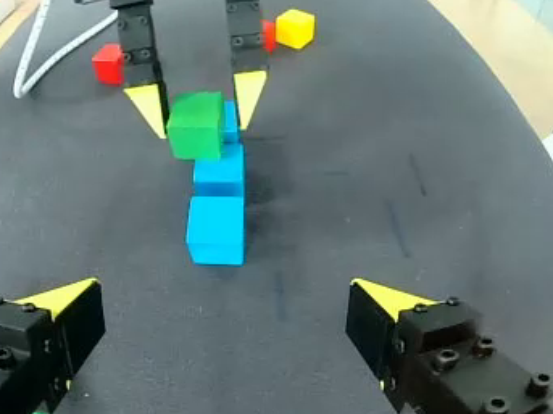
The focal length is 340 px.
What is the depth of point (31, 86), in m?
0.329
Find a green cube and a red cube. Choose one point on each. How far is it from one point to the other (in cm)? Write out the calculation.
Green cube: at (192, 124), depth ≈ 19.1 cm
Red cube: at (107, 63), depth ≈ 29.7 cm
Difference across the image ≈ 12.3 cm
Depth difference = 29.7 - 19.1 = 10.6 cm
Distance = √(difference across the image² + depth difference²) = √(12.3² + 10.6²) = 16.2 cm
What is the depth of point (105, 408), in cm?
14.0
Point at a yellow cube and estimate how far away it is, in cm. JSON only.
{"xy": [297, 24], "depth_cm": 32.7}
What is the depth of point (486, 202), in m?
0.212
